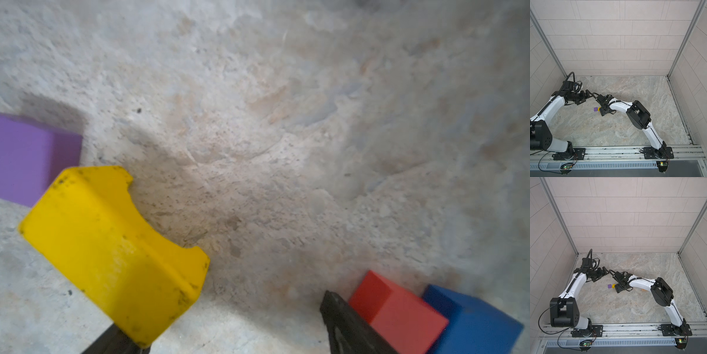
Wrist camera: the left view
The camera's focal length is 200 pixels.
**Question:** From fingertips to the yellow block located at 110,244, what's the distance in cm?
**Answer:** around 6.1cm

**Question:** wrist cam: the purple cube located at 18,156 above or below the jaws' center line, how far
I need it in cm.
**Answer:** up: 6.5cm

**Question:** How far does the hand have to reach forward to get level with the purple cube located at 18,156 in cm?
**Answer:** around 1.2cm

